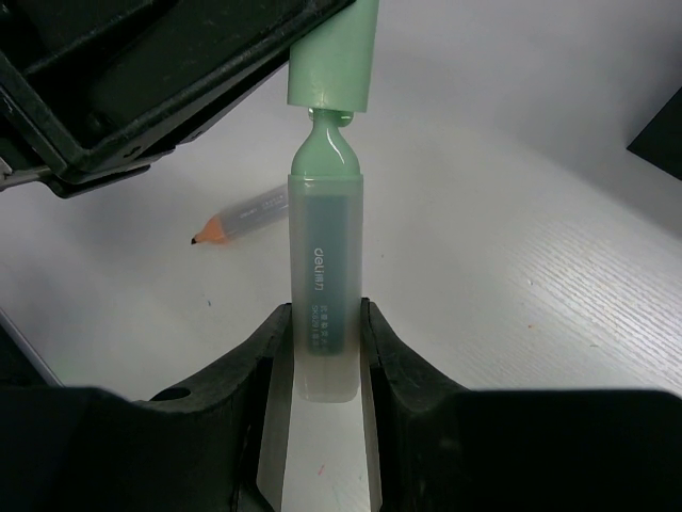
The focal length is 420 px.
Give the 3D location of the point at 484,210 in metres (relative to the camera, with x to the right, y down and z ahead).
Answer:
(0.095, -0.032, 0.282)

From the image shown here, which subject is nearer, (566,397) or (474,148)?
(566,397)

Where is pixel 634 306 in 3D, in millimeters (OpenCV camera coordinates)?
(175, 29, 250)

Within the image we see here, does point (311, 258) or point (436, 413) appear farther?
point (311, 258)

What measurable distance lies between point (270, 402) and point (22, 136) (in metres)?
0.081

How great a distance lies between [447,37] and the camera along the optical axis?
313mm

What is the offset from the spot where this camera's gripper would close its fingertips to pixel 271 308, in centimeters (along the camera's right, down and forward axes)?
(-4.7, 1.7, 15.6)

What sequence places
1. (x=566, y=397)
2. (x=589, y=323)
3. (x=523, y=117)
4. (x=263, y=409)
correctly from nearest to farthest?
(x=566, y=397)
(x=263, y=409)
(x=589, y=323)
(x=523, y=117)

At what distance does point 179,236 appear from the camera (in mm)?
336

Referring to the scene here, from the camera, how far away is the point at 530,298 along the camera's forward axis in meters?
0.265

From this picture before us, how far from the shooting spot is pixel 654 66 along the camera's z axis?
0.273 metres

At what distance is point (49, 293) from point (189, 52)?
343mm

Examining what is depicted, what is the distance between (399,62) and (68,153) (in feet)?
0.908

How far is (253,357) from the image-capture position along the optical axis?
95 millimetres

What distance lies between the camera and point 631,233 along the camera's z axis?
0.845 feet

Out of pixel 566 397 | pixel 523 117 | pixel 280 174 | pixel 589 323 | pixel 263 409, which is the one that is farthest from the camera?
pixel 280 174

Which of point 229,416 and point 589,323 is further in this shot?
point 589,323

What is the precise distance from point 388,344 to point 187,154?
30.4cm

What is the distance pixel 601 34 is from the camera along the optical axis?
0.937 ft

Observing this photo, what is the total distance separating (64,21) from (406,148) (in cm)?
23.5

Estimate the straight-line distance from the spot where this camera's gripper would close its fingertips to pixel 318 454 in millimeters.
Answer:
170

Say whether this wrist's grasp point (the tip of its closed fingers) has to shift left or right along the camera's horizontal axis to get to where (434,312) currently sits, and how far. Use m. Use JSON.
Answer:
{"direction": "right", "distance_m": 0.065}

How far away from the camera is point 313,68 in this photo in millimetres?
114

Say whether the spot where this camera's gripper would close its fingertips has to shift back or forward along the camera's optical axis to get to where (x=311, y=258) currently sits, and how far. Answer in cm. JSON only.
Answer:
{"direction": "back", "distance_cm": 2.1}

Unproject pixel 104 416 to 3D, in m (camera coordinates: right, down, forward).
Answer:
(-0.020, 0.013, 0.035)

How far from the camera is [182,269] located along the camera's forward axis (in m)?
0.330

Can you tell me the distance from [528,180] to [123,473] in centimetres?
28.9
